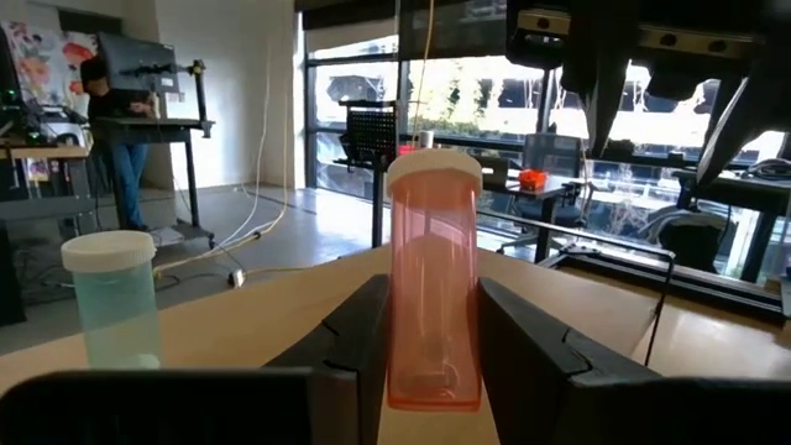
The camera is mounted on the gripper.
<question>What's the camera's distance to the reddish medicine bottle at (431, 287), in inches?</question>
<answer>about 3.8 inches</answer>
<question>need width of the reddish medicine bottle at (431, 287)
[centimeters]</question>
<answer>about 2.2 centimeters</answer>
